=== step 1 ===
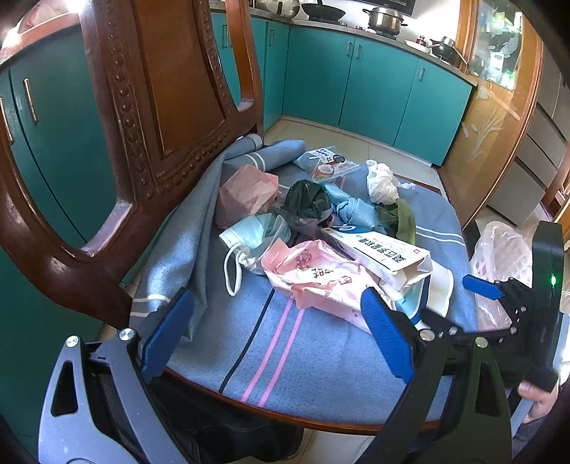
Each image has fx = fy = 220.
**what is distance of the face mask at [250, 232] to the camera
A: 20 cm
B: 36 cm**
A

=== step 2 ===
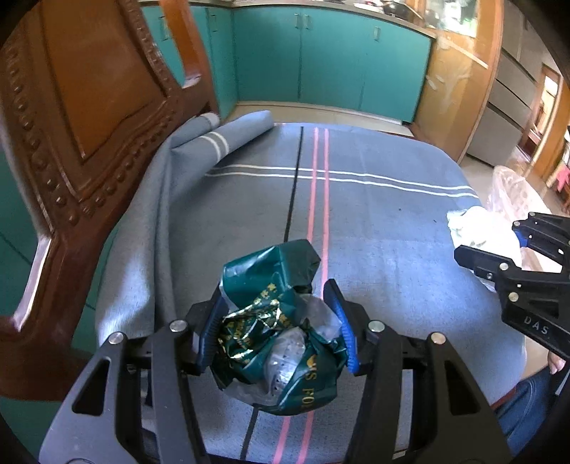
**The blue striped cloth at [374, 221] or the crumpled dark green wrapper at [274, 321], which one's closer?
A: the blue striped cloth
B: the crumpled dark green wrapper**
B

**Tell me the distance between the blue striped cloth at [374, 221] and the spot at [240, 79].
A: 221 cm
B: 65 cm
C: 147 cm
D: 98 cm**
C

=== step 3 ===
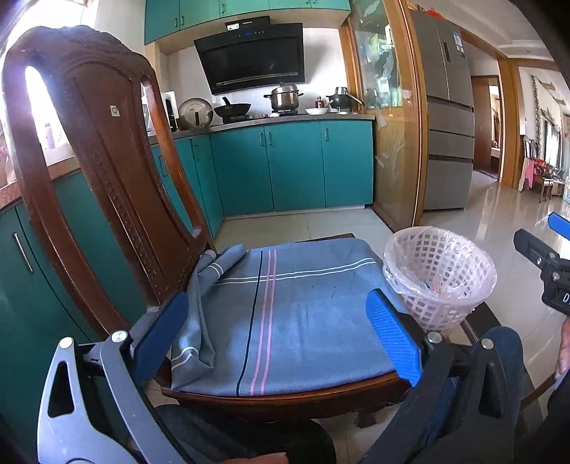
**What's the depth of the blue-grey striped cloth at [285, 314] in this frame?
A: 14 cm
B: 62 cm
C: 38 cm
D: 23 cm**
C

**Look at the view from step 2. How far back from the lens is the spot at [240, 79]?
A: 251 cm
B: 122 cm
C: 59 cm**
B

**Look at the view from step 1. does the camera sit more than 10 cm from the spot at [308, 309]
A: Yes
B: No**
A

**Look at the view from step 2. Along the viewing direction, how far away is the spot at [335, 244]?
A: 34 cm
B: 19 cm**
B

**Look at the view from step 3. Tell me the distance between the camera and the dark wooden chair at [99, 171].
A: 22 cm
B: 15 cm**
A

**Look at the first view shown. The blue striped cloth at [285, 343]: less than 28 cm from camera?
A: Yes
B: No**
A

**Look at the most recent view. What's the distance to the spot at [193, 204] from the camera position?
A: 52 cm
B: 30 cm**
A

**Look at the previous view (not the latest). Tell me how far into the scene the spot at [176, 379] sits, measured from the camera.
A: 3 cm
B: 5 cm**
B

